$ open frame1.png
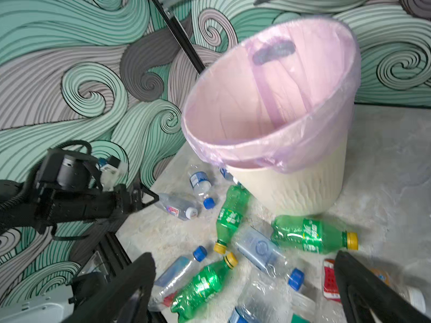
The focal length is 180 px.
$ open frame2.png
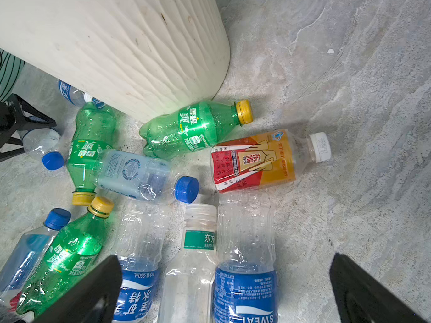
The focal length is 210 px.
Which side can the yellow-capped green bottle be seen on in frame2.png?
left
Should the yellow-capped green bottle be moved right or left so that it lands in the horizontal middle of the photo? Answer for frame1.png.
left
